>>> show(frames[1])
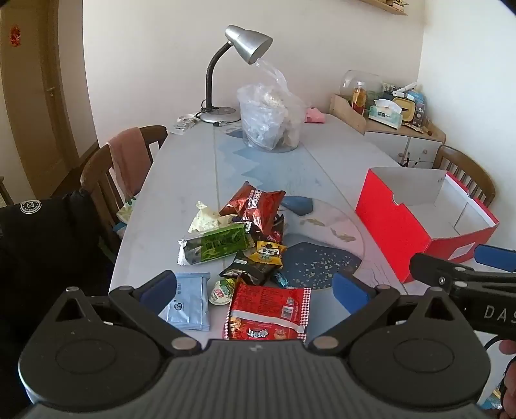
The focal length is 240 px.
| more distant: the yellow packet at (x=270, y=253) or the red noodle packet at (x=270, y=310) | the yellow packet |
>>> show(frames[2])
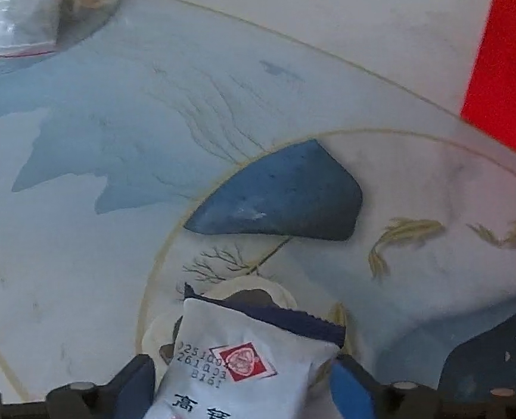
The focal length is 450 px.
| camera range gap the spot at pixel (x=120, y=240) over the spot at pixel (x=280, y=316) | 6.4 centimeters |
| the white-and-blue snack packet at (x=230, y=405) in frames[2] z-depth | 14.2 centimeters |
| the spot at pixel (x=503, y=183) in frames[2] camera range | 23.5 centimeters |
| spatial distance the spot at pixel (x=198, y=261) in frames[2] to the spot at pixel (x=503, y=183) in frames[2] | 18.0 centimeters |
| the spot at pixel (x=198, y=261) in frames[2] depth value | 21.0 centimeters |
